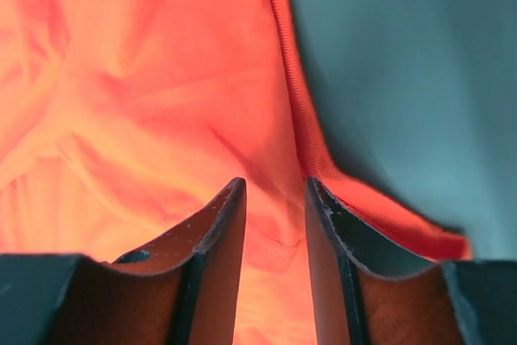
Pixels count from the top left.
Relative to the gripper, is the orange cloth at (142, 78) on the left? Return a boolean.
True
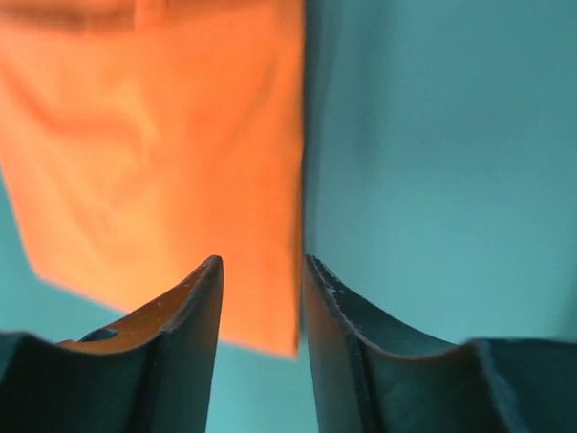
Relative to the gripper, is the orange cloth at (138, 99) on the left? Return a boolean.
True
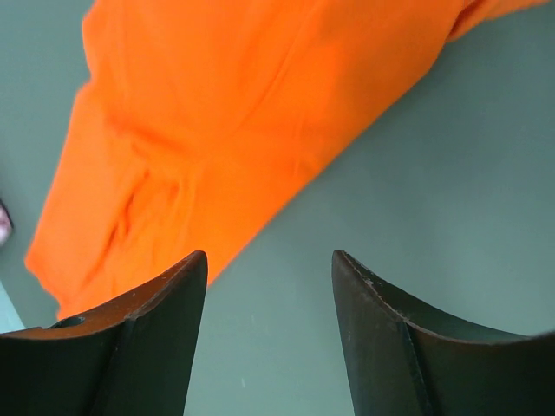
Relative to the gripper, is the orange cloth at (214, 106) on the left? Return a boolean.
True
